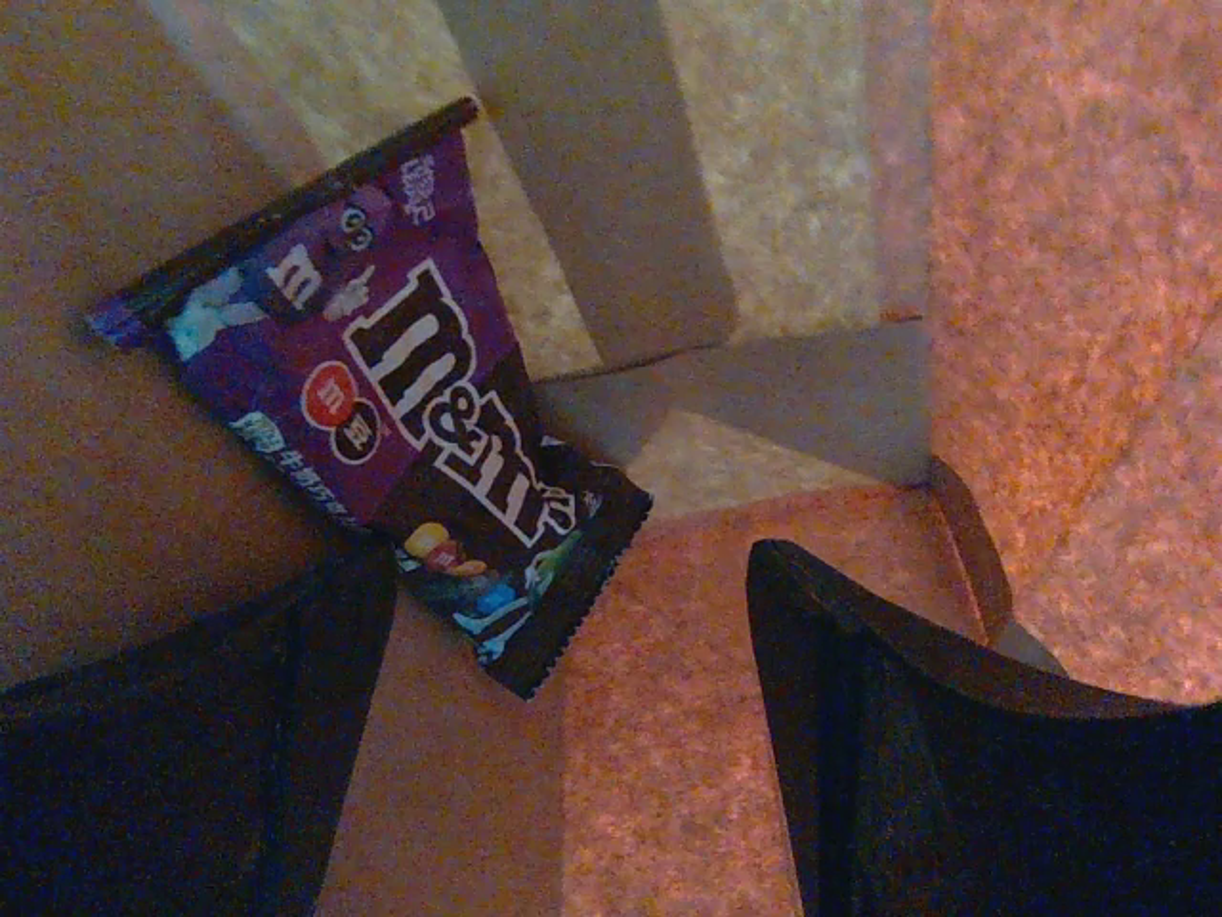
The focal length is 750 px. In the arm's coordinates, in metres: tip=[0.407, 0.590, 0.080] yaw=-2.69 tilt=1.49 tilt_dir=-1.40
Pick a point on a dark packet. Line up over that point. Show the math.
Dark packet: pixel (294, 339)
Spot straight below the gripper: (427, 562)
Offset right in the picture: about -0.051 m
Offset up in the picture: about 0.023 m
Picture right, in the arm's axes = (cos(yaw), sin(yaw)) = (cos(-2.69), sin(-2.69)) = (-0.900, -0.436)
Picture up, in the arm's axes = (-sin(yaw), cos(yaw)) = (0.436, -0.900)
Move = offset right * picture right + offset up * picture up = -0.051 * (-0.900, -0.436) + 0.023 * (0.436, -0.900) = (0.056, 0.002) m
Target = tip + move = (0.407, 0.590) + (0.056, 0.002) = (0.463, 0.592) m
Distance to move = sqrt(0.056^2 + 0.002^2) = 0.056 m
Already lined up (within 0.02 m)? 0.056 >= 0.02, so no
